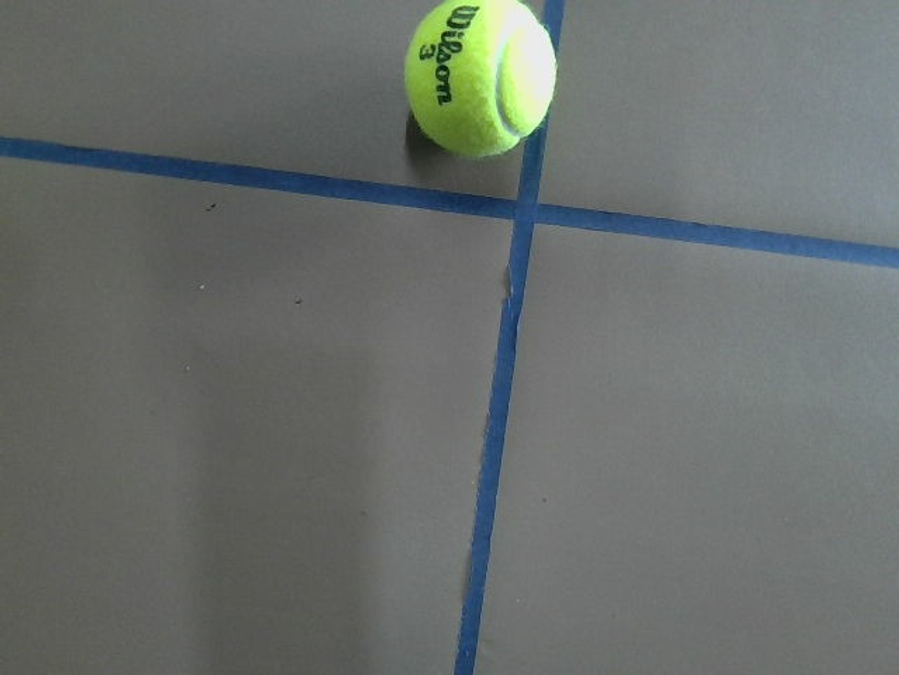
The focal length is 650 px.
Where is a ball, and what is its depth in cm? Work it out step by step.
Position in the image: (479, 56)
Opposite edges: (405, 78), (555, 78)
Apparent size = 555 - 405 = 150 px
True size ≈ 6.4 cm
Distance from the camera = focal length · true size / apparent size = 650 · 6.4 / 150 = 27.7 cm
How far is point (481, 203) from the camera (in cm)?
33.0
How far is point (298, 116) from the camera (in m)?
0.33
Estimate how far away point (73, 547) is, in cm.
34.4
